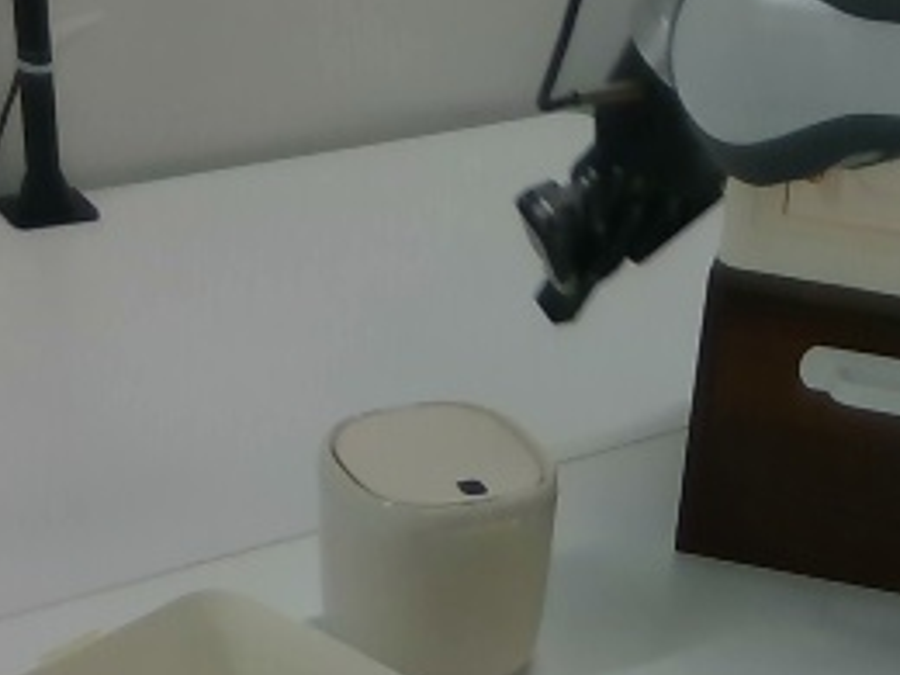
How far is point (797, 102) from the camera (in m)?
0.791
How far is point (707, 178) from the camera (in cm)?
100.2
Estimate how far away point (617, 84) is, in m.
0.987
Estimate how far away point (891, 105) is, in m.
0.771
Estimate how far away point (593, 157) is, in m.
1.007
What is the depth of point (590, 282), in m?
1.089
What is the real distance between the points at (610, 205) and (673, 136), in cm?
6.3
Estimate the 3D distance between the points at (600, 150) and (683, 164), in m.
0.043
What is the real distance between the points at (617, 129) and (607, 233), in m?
0.068
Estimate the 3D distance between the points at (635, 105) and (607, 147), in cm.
2.9
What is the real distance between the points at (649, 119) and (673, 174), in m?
0.030
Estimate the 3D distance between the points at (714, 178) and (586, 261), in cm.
9.2
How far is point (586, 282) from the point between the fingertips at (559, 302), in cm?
3.4
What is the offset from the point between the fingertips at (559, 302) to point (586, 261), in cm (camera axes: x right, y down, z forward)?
1.5, -1.3, -5.0
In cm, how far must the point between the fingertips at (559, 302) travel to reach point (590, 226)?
6.9
